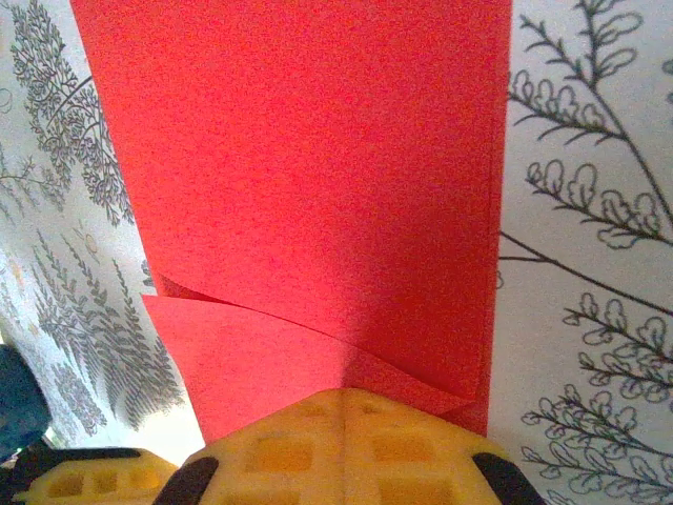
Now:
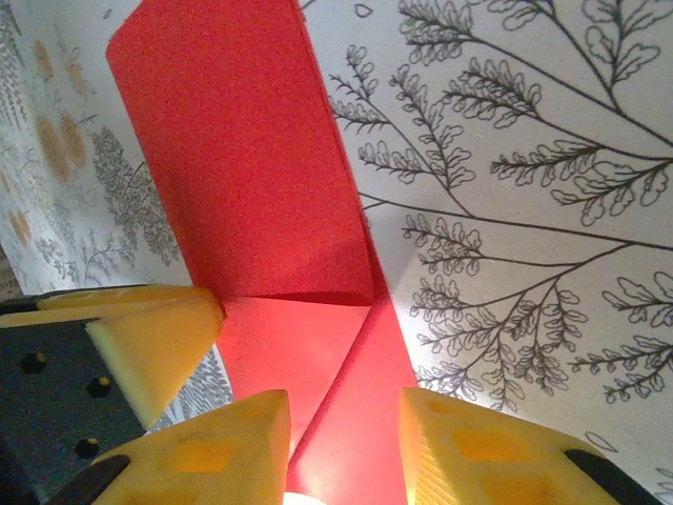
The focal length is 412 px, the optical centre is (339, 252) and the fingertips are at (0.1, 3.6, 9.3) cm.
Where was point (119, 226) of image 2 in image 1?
[45, 151]
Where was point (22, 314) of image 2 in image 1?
out of view
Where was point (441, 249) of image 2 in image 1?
[632, 361]
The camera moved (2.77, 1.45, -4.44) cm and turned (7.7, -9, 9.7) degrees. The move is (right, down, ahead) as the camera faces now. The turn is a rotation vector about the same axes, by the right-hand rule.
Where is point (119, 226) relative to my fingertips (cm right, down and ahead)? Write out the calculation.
In image 1: (45, 151)
Lens distortion: small
With the camera's turn undone = (45, 151) rotated by (-7.7, 9, -9.7) degrees = (130, 255)
Parallax in y = 255 − 226 = 29 px
Pixels from centre = 255 − 252 = 3 px
Depth = (focal length × move down − pixels from centre × move ahead) / parallax = (412 × 1.45 − 3 × (-4.44)) / 29 = (597.4 − (-13.32)) / 29 = 610.72 / 29 = 21.1 cm
Right of the camera = (x − centre x) × depth / focal length = (119 − 339) × 21.1 / 412 = -11.3 cm
Down from the camera = (y − centre y) × depth / focal length = (226 − 252) × 21.1 / 412 = -1.3 cm
Offset = (right, down, depth) − fingertips = (-11.3, -1.3, 21.1) − (0.1, 3.6, 9.3) = (-11.4, -4.9, 11.8) cm
Between the fingers? no
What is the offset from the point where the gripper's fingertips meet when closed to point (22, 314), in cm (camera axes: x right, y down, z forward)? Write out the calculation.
In image 1: out of view, so can't triangulate
Depth by eye ≈ 13.0 cm
Right of the camera ≈ -10.2 cm
Down from the camera ≈ 2.0 cm
Offset = (right, down, depth) − fingertips = (-10.2, 2.0, 13.0) − (0.1, 3.6, 9.3) = (-10.3, -1.6, 3.7) cm
Between the fingers? no
